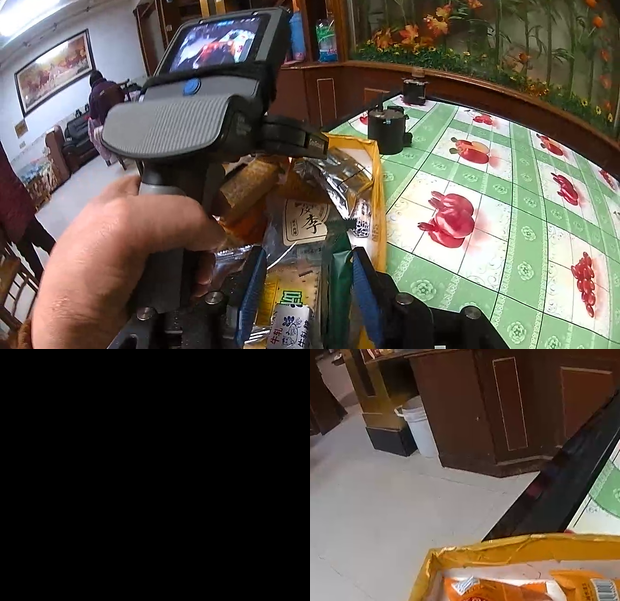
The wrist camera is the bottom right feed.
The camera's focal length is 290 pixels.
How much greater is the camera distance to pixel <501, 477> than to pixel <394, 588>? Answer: 0.41 m
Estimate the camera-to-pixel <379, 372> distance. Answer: 1.77 m
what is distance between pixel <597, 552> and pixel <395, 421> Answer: 1.95 m
